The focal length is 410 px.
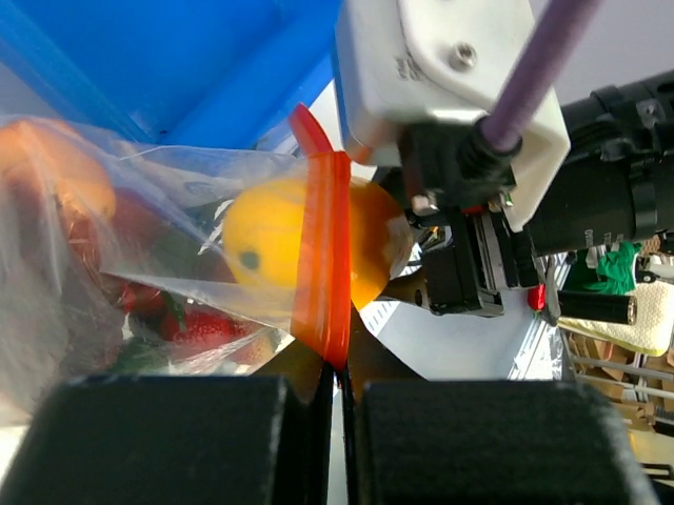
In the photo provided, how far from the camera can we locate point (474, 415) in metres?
0.032

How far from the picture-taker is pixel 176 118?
352 mm

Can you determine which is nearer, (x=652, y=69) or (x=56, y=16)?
(x=56, y=16)

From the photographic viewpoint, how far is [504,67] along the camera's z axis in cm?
13.5

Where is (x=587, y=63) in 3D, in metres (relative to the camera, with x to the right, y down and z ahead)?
(0.382, -0.298, 0.631)

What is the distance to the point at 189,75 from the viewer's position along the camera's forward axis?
1.179ft

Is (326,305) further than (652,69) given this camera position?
No

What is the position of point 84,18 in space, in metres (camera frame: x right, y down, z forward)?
(-0.190, -0.177, 0.303)

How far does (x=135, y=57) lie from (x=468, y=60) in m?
0.303

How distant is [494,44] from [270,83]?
23.6cm

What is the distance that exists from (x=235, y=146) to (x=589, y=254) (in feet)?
4.418

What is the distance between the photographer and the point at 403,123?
13.5 cm

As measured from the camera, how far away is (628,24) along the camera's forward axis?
1.877ft

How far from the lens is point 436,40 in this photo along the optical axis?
0.132 meters

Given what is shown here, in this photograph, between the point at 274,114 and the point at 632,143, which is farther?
the point at 274,114

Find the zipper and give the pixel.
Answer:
(324,258)

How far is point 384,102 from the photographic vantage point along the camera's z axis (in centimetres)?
13.1

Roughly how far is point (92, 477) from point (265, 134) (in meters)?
0.272
